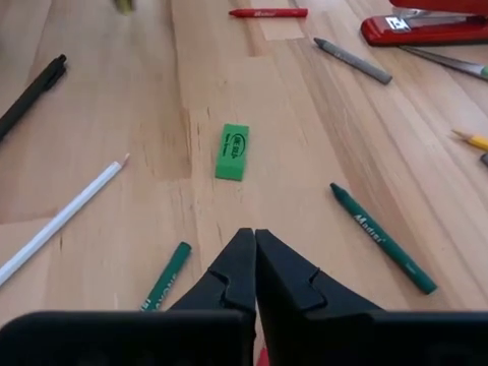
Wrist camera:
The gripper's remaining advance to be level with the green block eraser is 140 mm.
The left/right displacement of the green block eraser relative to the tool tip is 5 mm to the left.
